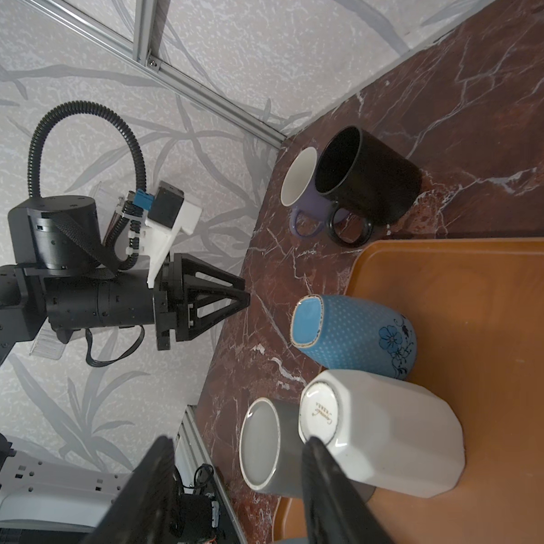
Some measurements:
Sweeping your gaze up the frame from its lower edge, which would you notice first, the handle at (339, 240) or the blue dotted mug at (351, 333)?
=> the blue dotted mug
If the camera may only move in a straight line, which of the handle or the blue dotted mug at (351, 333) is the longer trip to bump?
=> the handle
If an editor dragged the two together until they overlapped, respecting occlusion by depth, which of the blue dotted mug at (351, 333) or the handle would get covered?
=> the handle
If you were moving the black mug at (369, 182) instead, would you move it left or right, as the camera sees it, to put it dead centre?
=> left
